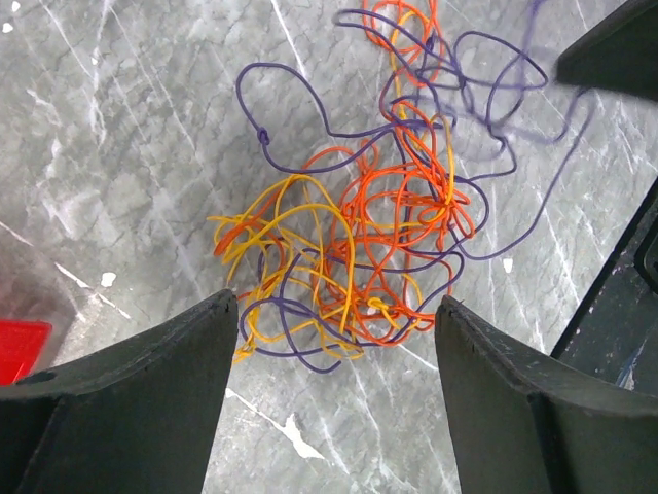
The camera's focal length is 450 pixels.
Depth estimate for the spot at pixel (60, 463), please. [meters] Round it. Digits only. 0.06
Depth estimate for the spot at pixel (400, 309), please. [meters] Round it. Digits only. 0.27
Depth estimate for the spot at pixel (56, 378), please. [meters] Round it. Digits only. 0.08
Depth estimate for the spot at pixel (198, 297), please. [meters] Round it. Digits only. 0.24
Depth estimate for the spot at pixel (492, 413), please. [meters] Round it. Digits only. 0.08
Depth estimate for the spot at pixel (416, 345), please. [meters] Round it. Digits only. 0.28
